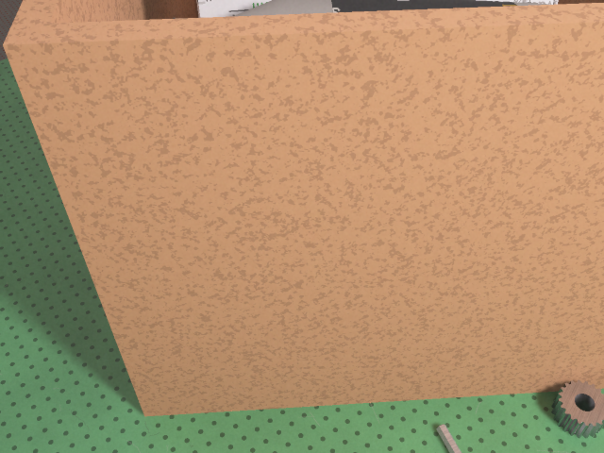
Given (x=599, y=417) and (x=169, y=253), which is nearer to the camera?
(x=169, y=253)

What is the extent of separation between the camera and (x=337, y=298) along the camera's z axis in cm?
28.0

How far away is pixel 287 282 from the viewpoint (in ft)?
0.885

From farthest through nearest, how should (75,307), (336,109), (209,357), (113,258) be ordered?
(75,307) → (209,357) → (113,258) → (336,109)

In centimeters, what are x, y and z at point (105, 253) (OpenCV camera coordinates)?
(-7.4, 1.0, 25.0)

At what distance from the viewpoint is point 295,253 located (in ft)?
0.842

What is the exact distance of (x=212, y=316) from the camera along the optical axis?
0.284m

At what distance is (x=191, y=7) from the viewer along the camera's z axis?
56.2cm

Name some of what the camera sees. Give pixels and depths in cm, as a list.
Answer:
- gear (574, 414): 32.9 cm

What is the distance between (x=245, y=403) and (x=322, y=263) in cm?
11.6

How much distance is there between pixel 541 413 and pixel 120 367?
22.7 cm

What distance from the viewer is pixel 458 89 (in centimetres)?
20.4

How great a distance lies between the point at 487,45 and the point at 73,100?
0.408 feet

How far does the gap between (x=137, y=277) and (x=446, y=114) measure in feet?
0.442

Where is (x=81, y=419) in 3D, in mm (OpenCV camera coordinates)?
(-115, 101, 344)

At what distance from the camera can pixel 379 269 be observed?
0.267 meters

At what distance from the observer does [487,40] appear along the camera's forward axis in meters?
0.192

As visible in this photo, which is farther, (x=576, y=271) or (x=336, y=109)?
(x=576, y=271)
